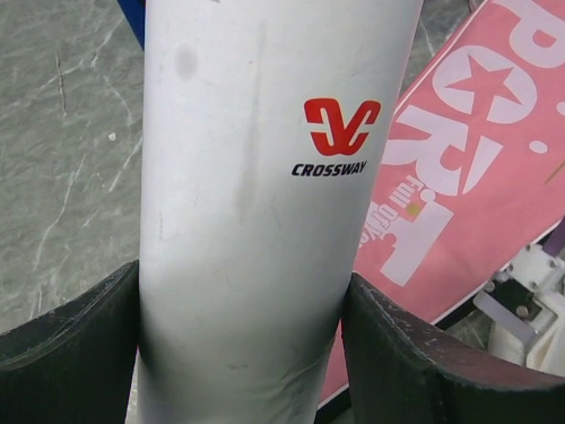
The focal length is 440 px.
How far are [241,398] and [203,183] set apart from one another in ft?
0.197

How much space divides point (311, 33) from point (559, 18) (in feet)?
1.748

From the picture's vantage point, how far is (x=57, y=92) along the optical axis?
1.658 ft

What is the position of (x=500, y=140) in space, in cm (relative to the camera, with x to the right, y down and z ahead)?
(20.7, -6.7, 42.8)

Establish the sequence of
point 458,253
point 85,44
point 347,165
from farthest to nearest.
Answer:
point 85,44
point 458,253
point 347,165

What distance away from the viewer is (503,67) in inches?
18.41

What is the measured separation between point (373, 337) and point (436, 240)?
308 mm

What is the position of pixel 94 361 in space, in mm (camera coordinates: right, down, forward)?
(-41, 33, 94)

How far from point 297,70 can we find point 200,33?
2.0 centimetres

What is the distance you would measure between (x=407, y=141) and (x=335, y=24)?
370 millimetres

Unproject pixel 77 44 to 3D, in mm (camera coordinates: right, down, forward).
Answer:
(-254, -207, 540)

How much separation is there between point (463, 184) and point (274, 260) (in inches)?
13.84

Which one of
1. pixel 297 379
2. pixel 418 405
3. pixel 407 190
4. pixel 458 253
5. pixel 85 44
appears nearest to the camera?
pixel 418 405

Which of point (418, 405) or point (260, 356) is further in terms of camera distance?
point (260, 356)

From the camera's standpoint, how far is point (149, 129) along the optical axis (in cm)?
10.3

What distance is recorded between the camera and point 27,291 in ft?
1.300

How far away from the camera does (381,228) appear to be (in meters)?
0.406

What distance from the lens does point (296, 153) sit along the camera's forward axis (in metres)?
0.095

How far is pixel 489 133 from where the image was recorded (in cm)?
43.2

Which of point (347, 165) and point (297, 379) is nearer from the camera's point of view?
point (347, 165)

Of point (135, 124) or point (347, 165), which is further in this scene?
point (135, 124)

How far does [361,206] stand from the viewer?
0.375 ft

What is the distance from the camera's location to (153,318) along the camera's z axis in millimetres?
117
